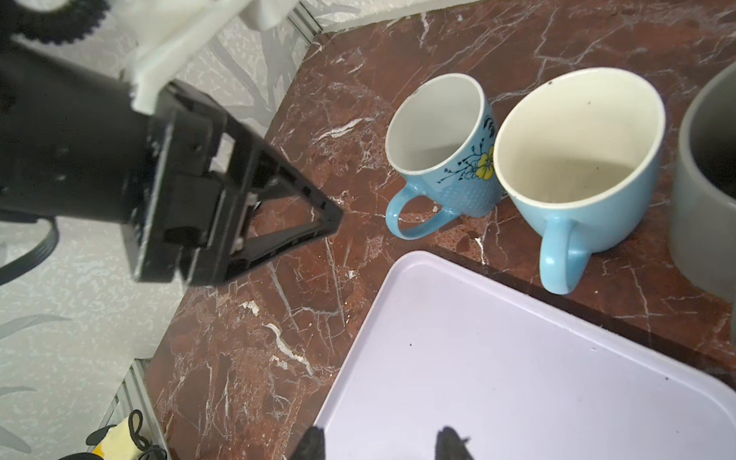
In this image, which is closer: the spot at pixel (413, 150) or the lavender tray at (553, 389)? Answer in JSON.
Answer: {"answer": "lavender tray at (553, 389)"}
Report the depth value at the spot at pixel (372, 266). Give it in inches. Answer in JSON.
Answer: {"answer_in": 14.8}
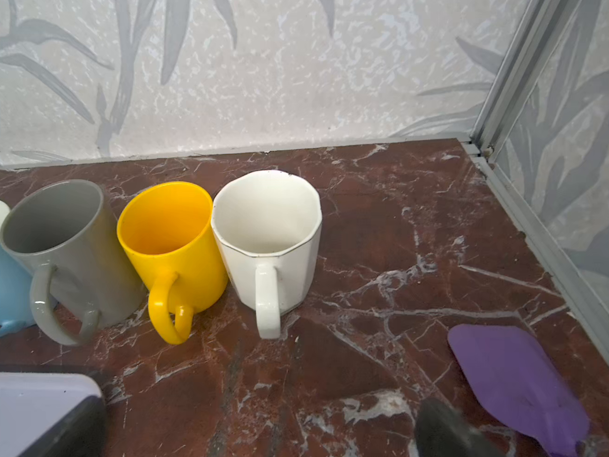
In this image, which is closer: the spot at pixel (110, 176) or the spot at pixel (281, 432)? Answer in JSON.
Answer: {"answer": "spot at pixel (281, 432)"}
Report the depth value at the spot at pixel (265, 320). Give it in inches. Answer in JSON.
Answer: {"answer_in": 7.7}
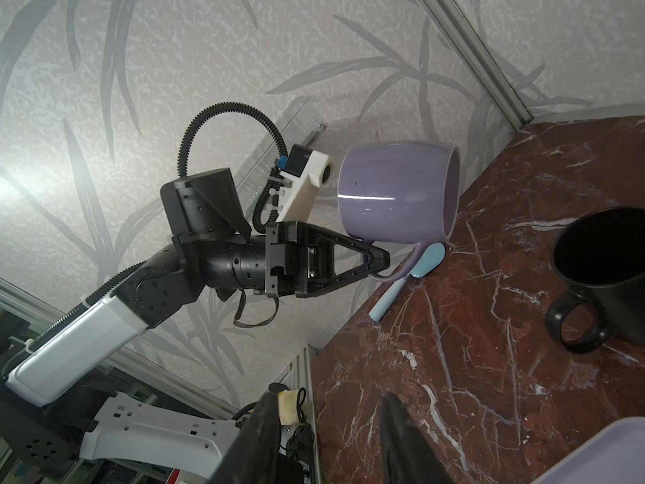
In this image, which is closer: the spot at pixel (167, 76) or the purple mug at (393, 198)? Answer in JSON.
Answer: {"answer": "purple mug at (393, 198)"}
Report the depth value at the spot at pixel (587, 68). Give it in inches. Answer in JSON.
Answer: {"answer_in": 17.6}
